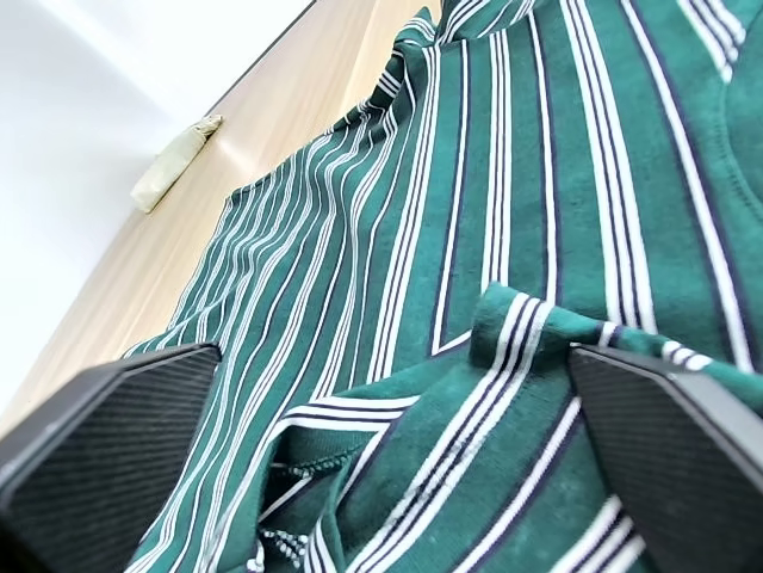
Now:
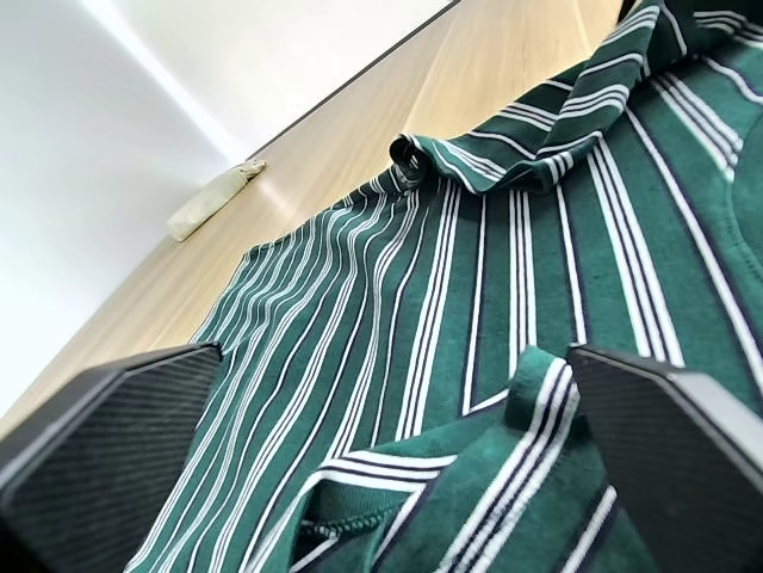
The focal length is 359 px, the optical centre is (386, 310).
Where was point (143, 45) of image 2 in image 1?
[72, 9]
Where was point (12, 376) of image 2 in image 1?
[5, 369]
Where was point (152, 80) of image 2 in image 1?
[86, 46]
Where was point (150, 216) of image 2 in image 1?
[112, 193]
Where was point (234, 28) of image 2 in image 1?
out of view
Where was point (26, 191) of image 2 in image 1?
out of view
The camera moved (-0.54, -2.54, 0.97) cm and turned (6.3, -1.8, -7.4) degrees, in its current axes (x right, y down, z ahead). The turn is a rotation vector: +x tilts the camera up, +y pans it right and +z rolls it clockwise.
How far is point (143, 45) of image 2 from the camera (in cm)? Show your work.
In image 1: (72, 9)
Lens distortion: too large to triangulate
Depth ≈ 74.5 cm
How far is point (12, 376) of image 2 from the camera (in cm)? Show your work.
In image 1: (5, 369)
Lens distortion: small
Corrected for the turn = (5, 369) rotated by (-6.3, 1.8, 7.4) degrees = (15, 359)
Shift in y = 359 - 376 = -17 px
Pixels from centre = 359 - 310 = 49 px
Depth = (focal length × move down - pixels from centre × move ahead) / shift = (359 × (-2.54) - 49 × 0.97) / (-17) = (-911.86 - 47.53) / (-17) = -959.39 / (-17) = 56.4 cm
